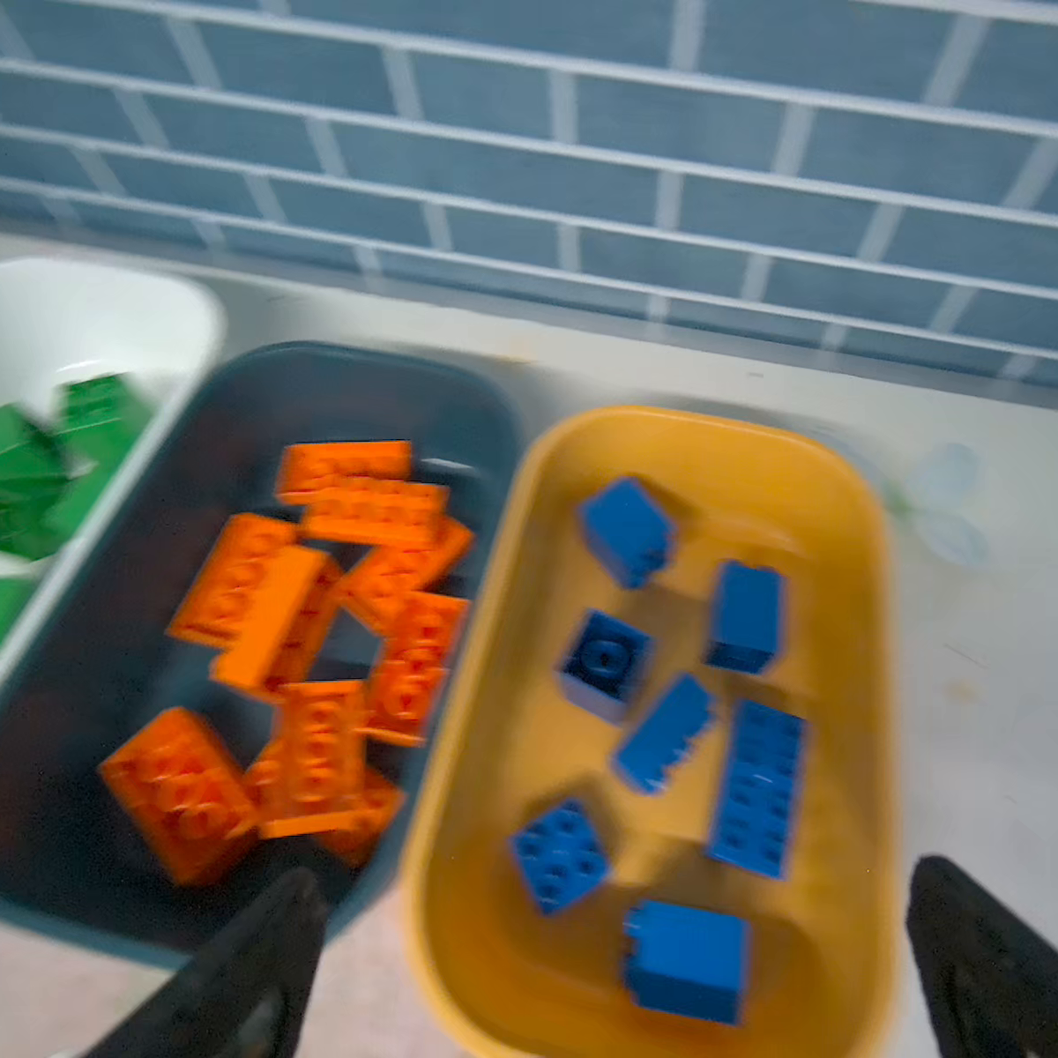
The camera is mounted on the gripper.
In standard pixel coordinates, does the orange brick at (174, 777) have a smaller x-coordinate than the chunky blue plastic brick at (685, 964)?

yes

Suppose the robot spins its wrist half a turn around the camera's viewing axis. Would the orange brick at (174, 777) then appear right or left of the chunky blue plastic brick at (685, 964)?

right

